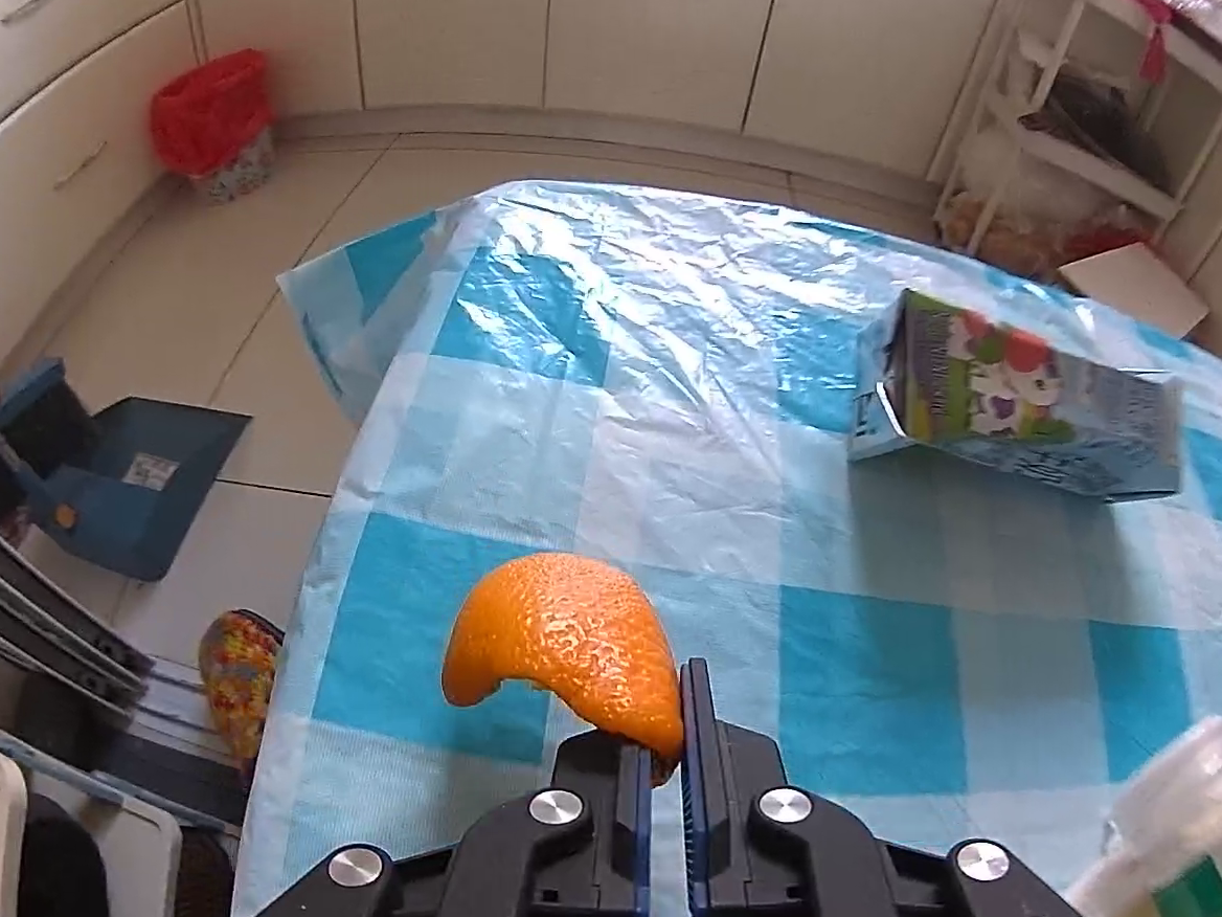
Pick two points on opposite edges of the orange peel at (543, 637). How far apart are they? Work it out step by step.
True size ≈ 4.2 cm
Edges: (457, 614), (676, 673)
Apparent size = √((676 - 457)² + (673 - 614)²) = 227 px
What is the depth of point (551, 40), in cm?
88.6
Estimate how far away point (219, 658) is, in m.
0.460
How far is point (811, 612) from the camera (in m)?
0.172
